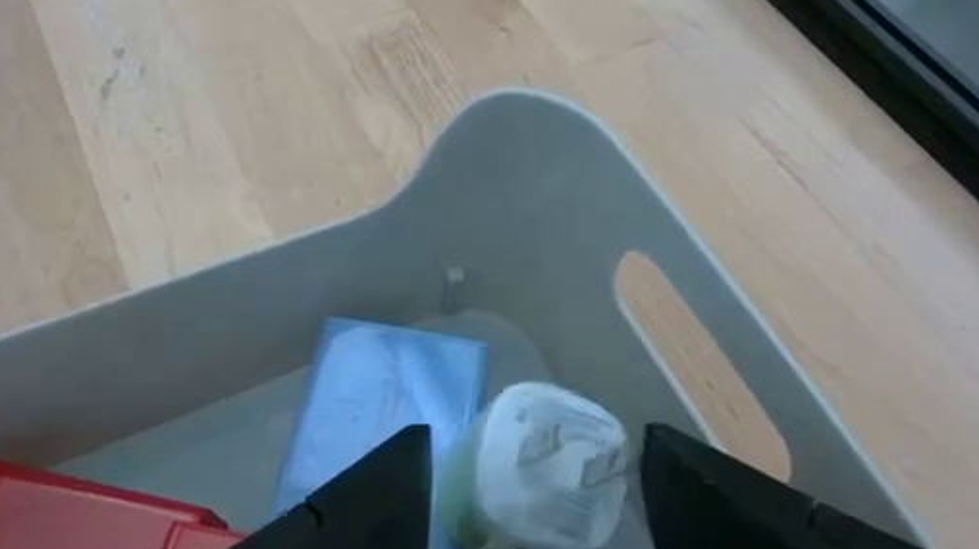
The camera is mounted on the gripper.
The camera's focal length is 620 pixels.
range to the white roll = 110 millimeters
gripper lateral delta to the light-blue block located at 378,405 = Left by 34 millimeters
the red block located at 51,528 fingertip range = 107 millimeters
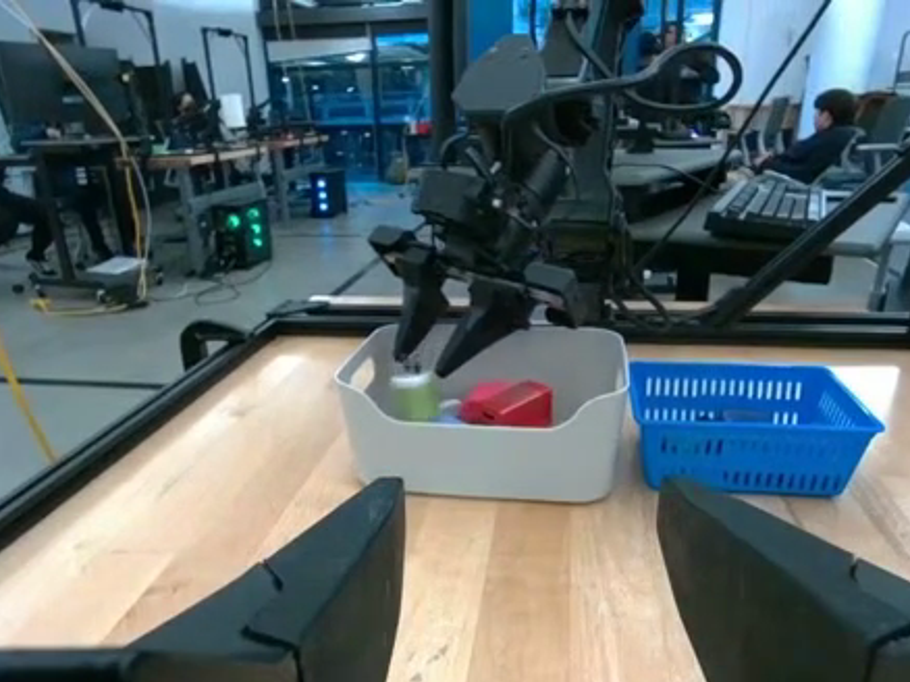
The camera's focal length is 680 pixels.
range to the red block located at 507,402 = 496 millimeters
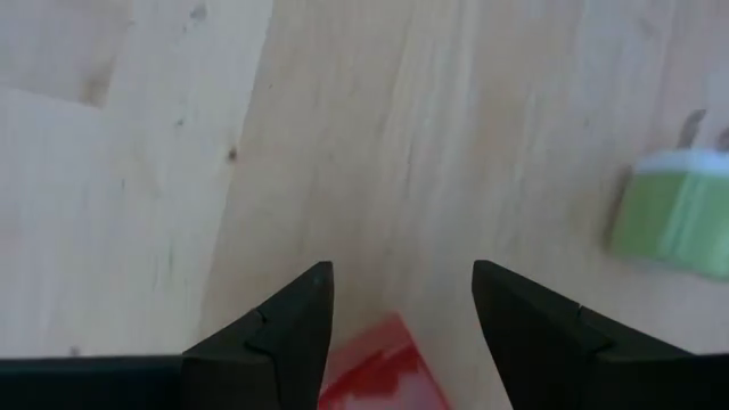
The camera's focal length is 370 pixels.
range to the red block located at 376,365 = 125 millimeters
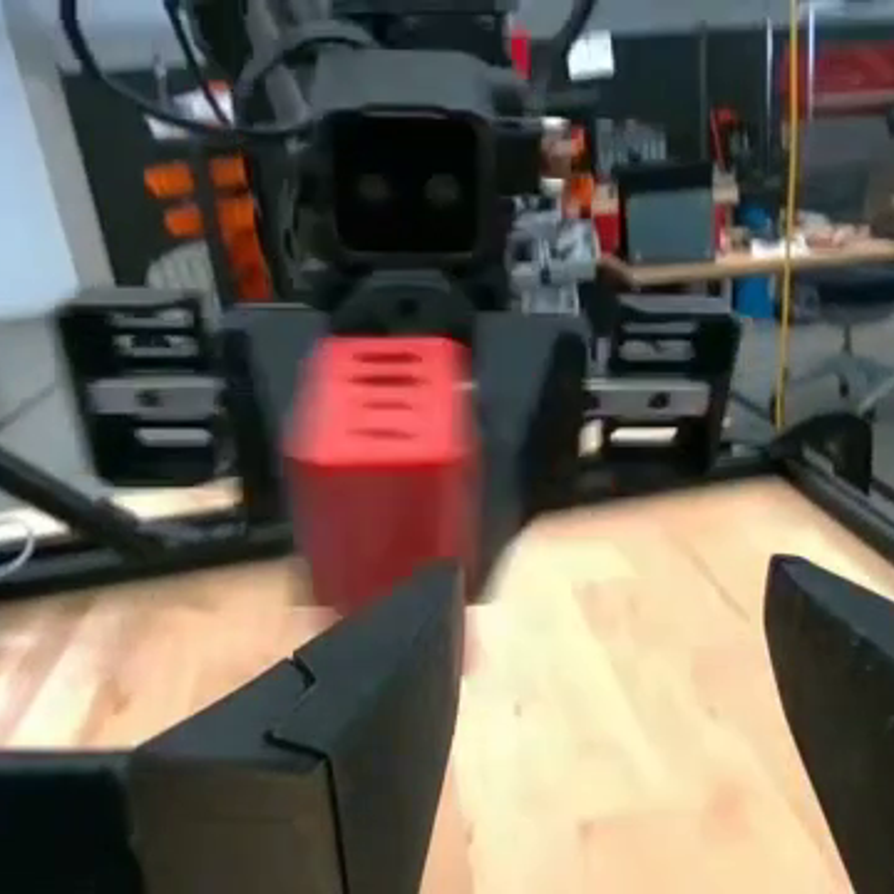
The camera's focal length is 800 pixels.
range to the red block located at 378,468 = 130 millimeters
